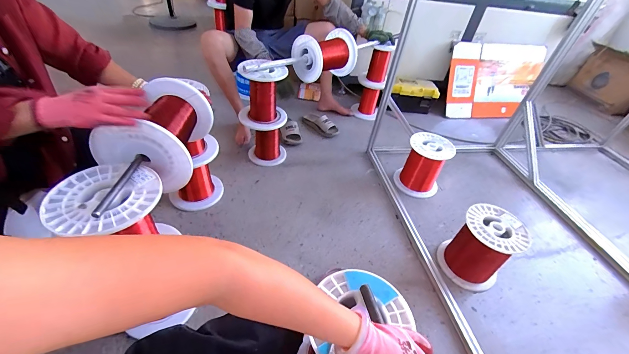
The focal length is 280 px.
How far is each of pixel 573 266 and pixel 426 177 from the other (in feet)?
2.093

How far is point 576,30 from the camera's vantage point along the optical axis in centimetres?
124.2

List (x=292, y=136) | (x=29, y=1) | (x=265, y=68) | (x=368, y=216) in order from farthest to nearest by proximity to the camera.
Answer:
(x=292, y=136) → (x=368, y=216) → (x=265, y=68) → (x=29, y=1)

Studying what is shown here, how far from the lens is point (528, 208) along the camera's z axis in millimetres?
1287

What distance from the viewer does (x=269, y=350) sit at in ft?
1.363

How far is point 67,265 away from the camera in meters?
0.191

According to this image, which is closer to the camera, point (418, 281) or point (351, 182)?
point (418, 281)

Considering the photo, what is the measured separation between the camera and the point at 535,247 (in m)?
1.130

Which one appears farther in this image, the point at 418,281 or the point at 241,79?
the point at 241,79

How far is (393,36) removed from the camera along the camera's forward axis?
4.931 ft

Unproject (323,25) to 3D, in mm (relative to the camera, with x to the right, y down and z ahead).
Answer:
(49, -848, 1547)

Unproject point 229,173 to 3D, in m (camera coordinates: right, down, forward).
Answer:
(-0.394, -0.017, 1.277)

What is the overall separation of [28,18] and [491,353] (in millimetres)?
1559

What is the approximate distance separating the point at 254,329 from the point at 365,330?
0.187 m

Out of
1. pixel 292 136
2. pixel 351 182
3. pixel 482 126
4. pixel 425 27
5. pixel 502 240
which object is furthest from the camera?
pixel 482 126

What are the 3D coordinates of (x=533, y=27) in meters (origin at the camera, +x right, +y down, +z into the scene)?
(1.406, -0.961, 1.780)

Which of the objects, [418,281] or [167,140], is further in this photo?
[418,281]

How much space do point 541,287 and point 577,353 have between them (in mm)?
208

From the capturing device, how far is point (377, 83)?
5.255ft

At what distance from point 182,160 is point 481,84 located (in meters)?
1.983

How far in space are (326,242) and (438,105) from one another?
136.8 centimetres

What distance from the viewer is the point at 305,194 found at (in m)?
1.240

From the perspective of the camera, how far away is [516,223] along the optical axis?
3.013ft
